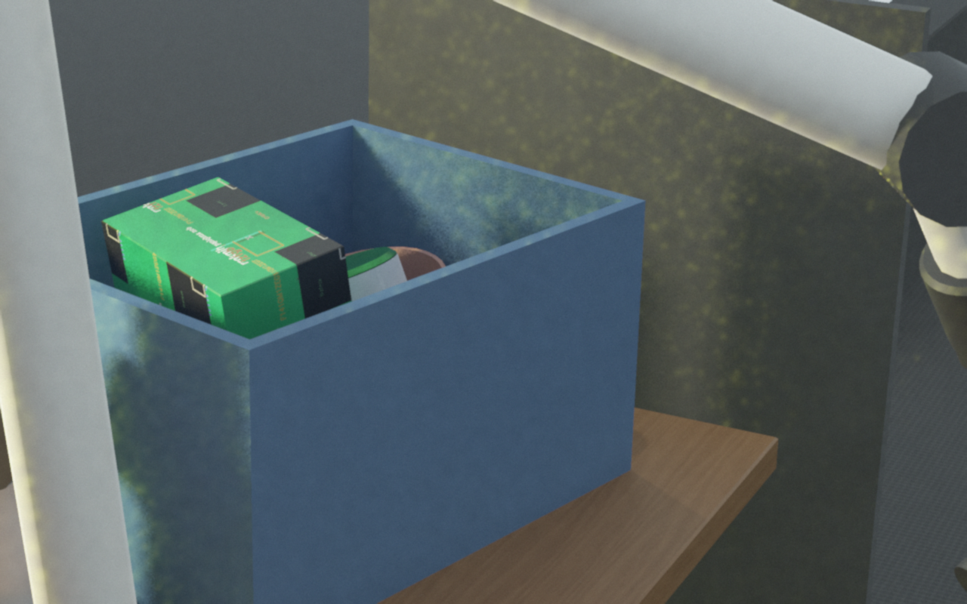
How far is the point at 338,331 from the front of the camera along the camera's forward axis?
4.352 ft

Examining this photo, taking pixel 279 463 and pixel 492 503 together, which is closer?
pixel 279 463

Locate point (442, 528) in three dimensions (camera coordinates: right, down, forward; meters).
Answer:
(-0.029, 0.157, 1.464)

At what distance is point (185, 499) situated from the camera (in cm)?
134.9

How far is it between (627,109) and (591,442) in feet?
1.715

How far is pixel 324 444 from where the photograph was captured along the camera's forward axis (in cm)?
134.4

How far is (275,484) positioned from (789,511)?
2.872ft

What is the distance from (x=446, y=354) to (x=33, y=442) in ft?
1.375

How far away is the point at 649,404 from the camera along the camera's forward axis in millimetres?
2104

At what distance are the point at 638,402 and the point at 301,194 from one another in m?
0.547

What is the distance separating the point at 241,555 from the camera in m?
1.326

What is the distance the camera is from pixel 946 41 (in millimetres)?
3861

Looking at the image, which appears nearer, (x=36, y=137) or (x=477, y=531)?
(x=36, y=137)

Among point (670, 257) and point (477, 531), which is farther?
point (670, 257)

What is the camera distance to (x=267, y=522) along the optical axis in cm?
132.1

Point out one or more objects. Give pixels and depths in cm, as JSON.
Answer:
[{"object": "box", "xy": [226, 260], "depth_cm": 141.9}]

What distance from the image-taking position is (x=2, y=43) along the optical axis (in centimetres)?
97.5

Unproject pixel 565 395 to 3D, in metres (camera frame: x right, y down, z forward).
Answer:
(0.060, 0.068, 1.538)
